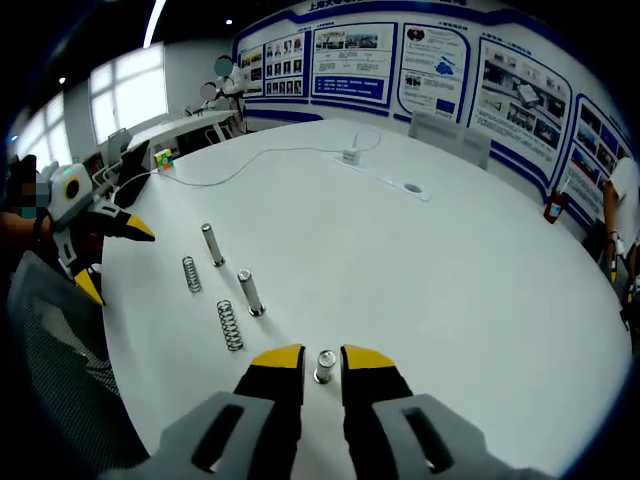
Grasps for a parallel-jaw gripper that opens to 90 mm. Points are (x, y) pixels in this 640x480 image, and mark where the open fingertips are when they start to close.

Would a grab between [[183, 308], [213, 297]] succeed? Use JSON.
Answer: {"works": false, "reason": "misses"}

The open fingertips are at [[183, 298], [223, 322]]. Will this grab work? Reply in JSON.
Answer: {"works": false, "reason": "misses"}

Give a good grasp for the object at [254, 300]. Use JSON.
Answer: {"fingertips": [[234, 301], [268, 288]]}

